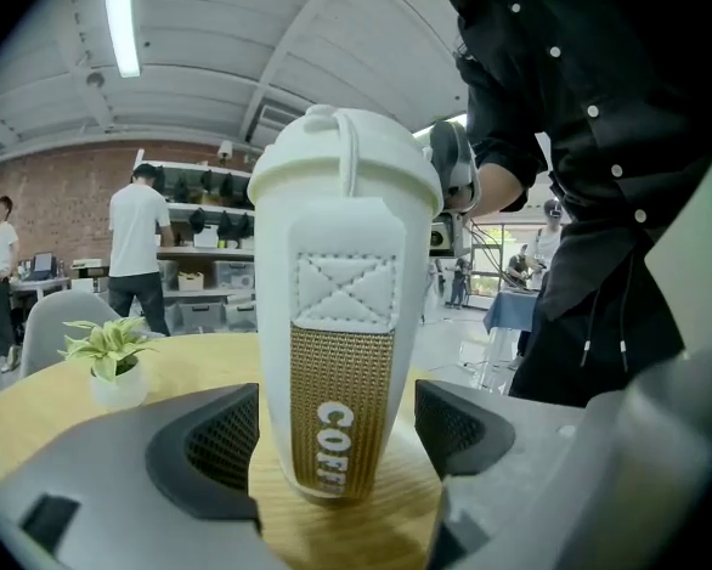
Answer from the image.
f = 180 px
A string stretched from the spot at (224, 315) to the spot at (246, 150) would measure 7.6 feet.
From where the picture was taken, the spot at (198, 214) is about 4.5 feet away.
The camera's distance to the spot at (246, 150) is greater than its distance to the spot at (224, 315) by 1.2 feet.
Seen from the camera, the spot at (241, 214) lies at a depth of 5.5 feet.
The distance from the camera to the spot at (455, 220) is 0.6 feet.
From where the picture was taken, the spot at (221, 291) is about 5.3 feet away.
Seen from the camera, the spot at (216, 199) lies at a depth of 5.0 feet.
As the crow flies, the spot at (216, 199) to the spot at (455, 220) is 7.3 feet.
